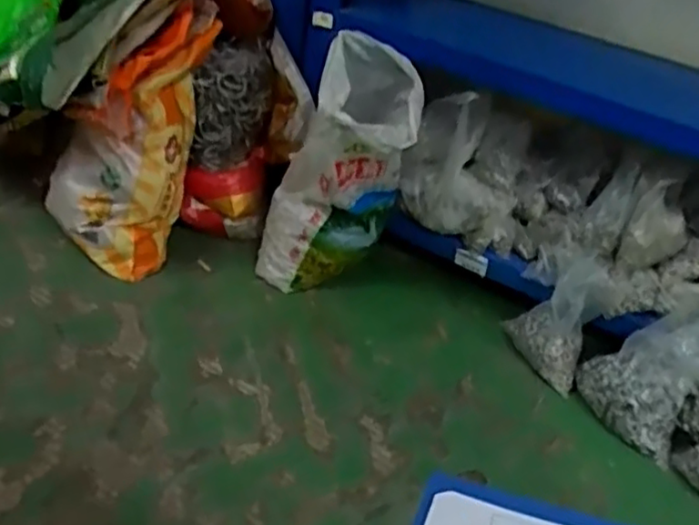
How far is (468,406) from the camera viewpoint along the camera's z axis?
58.08 inches

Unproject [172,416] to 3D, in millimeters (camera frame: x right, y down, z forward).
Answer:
(-340, 295, 1306)

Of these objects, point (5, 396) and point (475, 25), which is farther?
point (475, 25)

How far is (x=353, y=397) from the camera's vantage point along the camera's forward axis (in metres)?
1.47

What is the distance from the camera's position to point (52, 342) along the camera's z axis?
1446 millimetres

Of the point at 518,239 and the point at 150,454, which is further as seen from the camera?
the point at 518,239

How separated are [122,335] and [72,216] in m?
0.42

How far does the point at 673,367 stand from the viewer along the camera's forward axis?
130.7 centimetres

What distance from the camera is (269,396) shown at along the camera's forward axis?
1.41m

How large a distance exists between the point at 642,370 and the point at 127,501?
978 millimetres

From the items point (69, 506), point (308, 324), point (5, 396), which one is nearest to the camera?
point (69, 506)

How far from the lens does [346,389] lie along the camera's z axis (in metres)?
1.48

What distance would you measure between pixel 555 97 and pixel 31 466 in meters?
1.38

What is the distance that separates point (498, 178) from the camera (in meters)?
1.58

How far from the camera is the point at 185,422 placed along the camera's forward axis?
4.260ft

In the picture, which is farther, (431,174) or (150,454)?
(431,174)

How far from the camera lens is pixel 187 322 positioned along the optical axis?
1.50m

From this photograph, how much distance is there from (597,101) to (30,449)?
4.763 feet

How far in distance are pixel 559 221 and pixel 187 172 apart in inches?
35.01

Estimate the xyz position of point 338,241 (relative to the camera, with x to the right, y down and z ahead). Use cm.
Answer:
(-2.5, -4.8, 152.2)

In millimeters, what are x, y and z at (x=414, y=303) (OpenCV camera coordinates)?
(157, 98, 1641)

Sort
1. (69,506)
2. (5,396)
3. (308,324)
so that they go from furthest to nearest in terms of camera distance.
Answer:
1. (308,324)
2. (5,396)
3. (69,506)

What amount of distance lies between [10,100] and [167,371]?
784 mm
